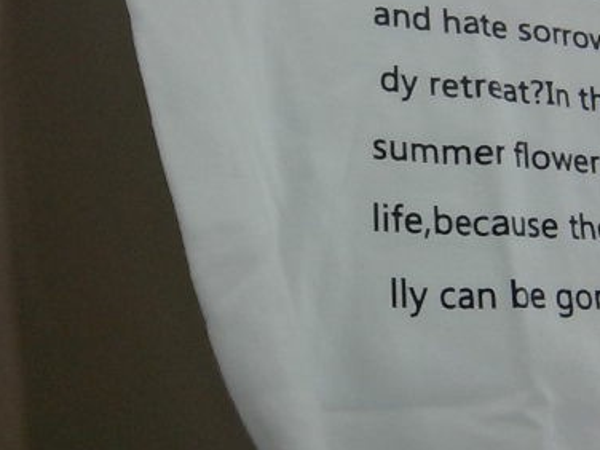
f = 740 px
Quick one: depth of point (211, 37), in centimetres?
21.9 cm.
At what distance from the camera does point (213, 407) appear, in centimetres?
20.4 cm.
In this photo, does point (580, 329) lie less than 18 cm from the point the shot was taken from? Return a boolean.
False
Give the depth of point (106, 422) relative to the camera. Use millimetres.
196 mm.
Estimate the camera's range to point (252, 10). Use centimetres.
22.6 cm.
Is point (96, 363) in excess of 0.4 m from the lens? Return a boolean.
False
